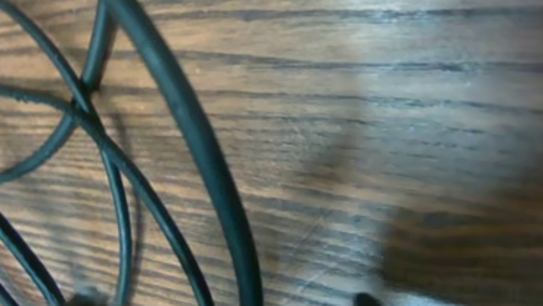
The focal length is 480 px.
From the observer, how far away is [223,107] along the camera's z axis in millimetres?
113

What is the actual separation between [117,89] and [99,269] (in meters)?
0.059

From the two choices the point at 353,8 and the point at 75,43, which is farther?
the point at 75,43

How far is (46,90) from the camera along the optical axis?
0.138 m

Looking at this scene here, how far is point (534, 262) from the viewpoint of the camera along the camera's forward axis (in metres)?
0.093

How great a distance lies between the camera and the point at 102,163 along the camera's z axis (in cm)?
13.5

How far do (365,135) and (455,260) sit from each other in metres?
0.031

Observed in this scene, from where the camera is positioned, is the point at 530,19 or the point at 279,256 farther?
the point at 279,256

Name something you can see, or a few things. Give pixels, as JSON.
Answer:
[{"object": "cables", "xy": [183, 111]}]

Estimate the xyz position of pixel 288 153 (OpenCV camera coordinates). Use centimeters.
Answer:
(0.4, 0.0, 10.9)

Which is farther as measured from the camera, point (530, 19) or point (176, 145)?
point (176, 145)

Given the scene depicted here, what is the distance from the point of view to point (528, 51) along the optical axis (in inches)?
3.33

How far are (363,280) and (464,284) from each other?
0.067 ft

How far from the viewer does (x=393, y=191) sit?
101 millimetres

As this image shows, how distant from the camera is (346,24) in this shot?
96 millimetres

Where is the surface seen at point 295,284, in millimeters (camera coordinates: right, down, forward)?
(6, 32, 117)

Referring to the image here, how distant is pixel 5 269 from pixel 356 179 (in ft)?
0.458

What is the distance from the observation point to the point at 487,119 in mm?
90
